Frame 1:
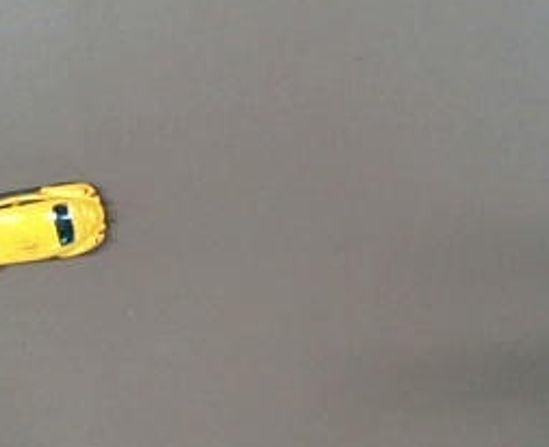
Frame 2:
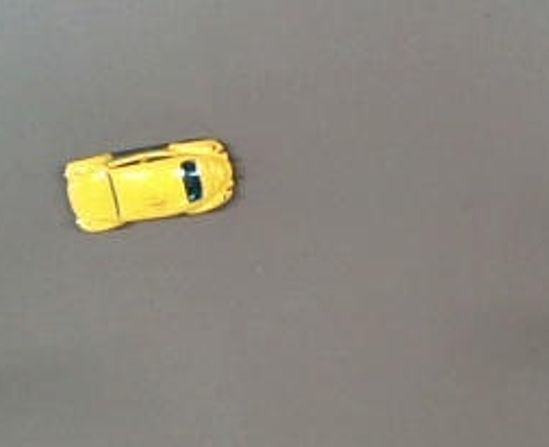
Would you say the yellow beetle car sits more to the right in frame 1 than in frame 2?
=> no
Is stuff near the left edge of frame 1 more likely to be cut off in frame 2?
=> no
